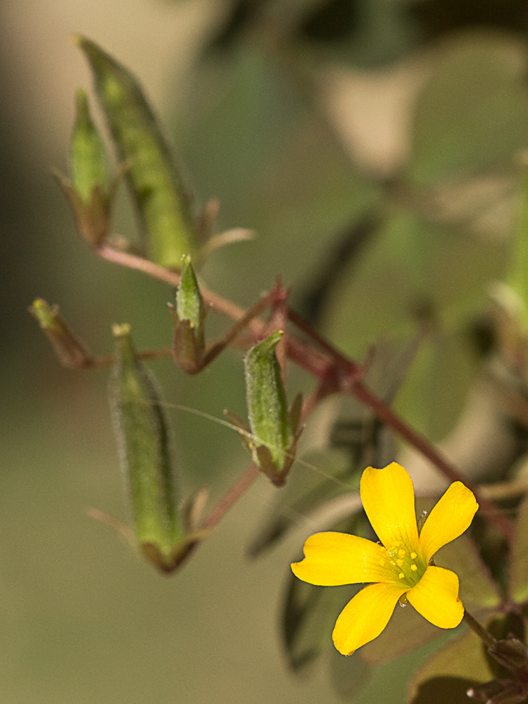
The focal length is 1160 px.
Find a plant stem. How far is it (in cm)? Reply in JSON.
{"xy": [319, 369], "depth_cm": 8.0}
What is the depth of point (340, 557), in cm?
6.3
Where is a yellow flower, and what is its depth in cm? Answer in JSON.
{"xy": [390, 557], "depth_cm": 6.3}
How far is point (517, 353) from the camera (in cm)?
9.8
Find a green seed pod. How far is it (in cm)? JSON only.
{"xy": [145, 455], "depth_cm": 7.4}
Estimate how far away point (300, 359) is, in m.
0.079
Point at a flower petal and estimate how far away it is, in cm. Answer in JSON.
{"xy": [342, 560], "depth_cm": 6.3}
